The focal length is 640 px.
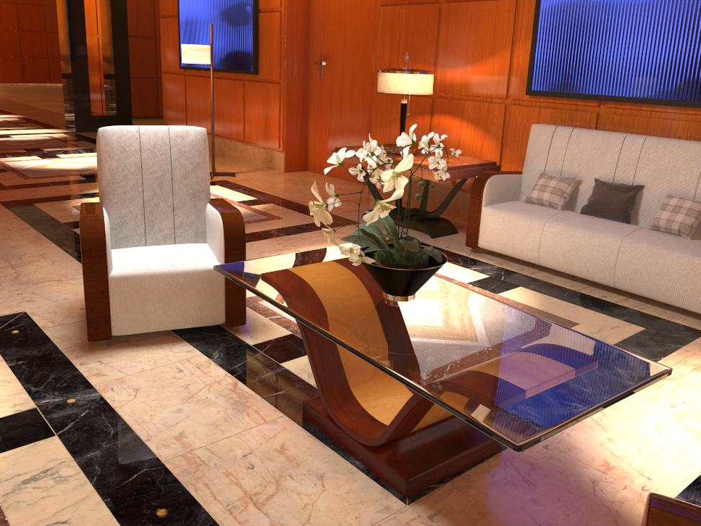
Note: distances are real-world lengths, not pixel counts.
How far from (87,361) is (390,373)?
1.65 meters

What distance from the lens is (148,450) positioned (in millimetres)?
2242

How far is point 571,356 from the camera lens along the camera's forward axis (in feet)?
6.41

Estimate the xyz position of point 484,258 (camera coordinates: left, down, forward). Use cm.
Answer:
(-96, -3, 463)

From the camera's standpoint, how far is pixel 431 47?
18.4ft

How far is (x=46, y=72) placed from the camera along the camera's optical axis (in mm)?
20583

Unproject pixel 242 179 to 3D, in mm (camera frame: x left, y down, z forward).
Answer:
(1214, -944, 7201)

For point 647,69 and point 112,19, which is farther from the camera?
point 112,19

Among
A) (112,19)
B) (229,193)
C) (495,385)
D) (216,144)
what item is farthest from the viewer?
(112,19)

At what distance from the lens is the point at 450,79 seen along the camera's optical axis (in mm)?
5518

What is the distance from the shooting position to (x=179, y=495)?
2022 millimetres

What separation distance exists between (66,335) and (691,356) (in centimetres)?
304

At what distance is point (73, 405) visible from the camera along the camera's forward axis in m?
2.50

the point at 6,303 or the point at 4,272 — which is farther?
the point at 4,272

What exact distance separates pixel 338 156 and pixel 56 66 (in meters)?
21.8

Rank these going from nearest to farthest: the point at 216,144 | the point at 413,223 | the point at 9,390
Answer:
the point at 9,390 < the point at 413,223 < the point at 216,144

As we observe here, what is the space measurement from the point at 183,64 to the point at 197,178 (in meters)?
6.36

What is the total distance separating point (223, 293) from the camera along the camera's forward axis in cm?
312

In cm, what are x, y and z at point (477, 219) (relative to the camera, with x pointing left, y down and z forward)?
(-92, -32, 463)

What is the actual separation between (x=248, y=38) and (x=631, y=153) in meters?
5.07

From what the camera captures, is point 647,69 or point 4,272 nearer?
point 4,272

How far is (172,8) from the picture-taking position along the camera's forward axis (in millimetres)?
9100

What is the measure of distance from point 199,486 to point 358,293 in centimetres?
86
